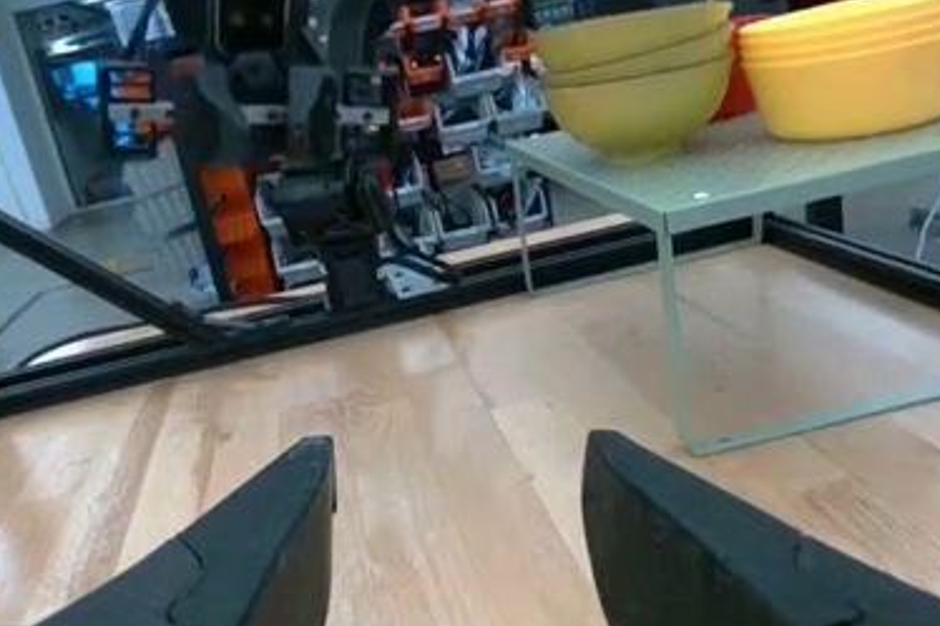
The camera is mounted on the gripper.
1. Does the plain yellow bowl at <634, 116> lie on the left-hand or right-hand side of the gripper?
right
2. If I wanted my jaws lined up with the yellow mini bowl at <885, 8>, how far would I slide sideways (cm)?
right by 23.4 centimeters
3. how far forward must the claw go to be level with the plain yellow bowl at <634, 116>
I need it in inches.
15.6 inches
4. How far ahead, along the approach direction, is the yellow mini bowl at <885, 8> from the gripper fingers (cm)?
31.9 centimeters
